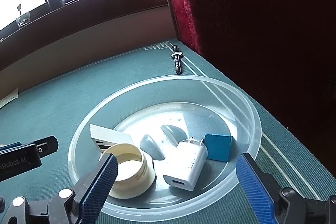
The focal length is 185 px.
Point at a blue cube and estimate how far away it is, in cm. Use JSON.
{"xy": [218, 147], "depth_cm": 19.5}
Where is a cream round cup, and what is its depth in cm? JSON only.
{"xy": [132, 171], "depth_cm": 18.5}
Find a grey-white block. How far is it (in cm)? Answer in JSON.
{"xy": [105, 134], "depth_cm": 21.5}
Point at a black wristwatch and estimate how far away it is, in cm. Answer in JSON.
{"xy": [177, 62], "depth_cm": 41.1}
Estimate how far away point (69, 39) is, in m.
0.57
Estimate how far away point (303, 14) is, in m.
0.49
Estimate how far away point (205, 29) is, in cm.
43.9
